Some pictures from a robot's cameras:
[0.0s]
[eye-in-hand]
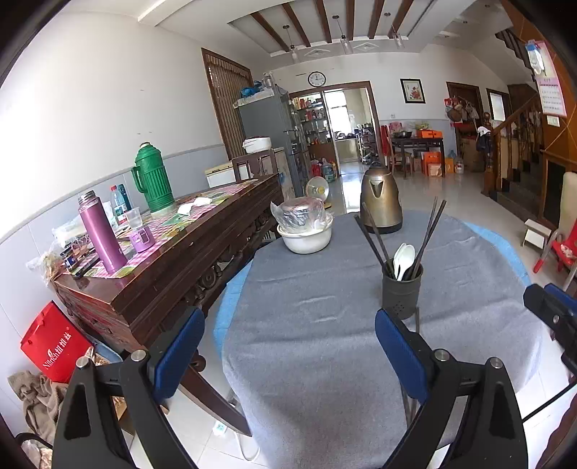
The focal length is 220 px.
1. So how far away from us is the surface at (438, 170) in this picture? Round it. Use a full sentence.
The camera's distance to the surface at (438, 170) comes out to 324 cm.
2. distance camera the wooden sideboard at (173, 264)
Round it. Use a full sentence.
Measured from the camera, the wooden sideboard at (173, 264) is 45 cm away.
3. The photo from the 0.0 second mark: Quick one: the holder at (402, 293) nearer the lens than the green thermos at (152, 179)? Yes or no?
yes
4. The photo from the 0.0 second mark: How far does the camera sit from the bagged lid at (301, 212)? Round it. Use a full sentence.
Relative to the camera, the bagged lid at (301, 212) sits at a depth of 64 cm.
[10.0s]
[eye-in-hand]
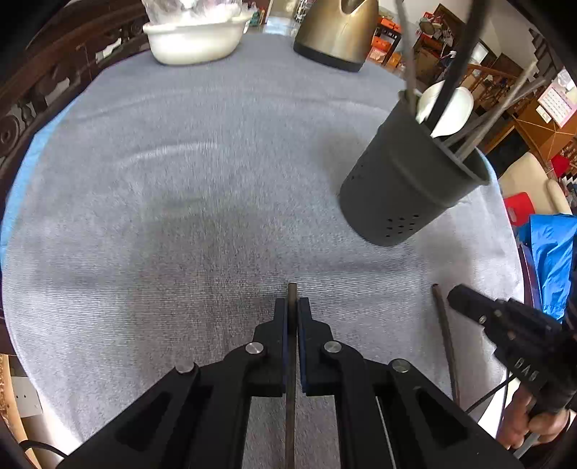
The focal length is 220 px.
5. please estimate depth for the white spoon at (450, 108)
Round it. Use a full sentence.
The camera sees the white spoon at (450, 108) at a depth of 8 cm.
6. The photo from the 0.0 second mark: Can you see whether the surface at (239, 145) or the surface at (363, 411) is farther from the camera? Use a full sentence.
Given the surface at (239, 145) and the surface at (363, 411), the farther one from the lens is the surface at (239, 145).
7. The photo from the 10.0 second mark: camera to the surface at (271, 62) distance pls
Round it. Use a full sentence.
The camera is separated from the surface at (271, 62) by 27 cm.
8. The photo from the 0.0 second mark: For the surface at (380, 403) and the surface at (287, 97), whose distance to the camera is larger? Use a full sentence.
Of the surface at (380, 403) and the surface at (287, 97), the more remote from the camera is the surface at (287, 97).
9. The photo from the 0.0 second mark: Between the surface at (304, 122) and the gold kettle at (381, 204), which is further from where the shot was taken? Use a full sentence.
In terms of distance to the camera, between the gold kettle at (381, 204) and the surface at (304, 122) the larger belongs to the surface at (304, 122).
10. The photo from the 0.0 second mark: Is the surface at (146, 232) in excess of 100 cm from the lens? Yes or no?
no
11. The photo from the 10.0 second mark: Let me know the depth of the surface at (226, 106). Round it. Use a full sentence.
The surface at (226, 106) sits 19 cm from the camera.
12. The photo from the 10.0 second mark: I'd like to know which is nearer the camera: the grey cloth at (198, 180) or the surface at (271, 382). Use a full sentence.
The nearer to the camera, of the grey cloth at (198, 180) and the surface at (271, 382), is the surface at (271, 382).
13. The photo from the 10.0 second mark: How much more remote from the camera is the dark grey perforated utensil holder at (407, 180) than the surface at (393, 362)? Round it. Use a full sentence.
Relative to the surface at (393, 362), the dark grey perforated utensil holder at (407, 180) is further back by 4 cm.
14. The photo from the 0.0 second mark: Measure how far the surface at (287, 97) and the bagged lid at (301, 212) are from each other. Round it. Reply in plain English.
Straight-line distance, the surface at (287, 97) to the bagged lid at (301, 212): 322 cm.
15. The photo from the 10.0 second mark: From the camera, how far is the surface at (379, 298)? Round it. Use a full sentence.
The surface at (379, 298) appears at a camera distance of 15 cm.
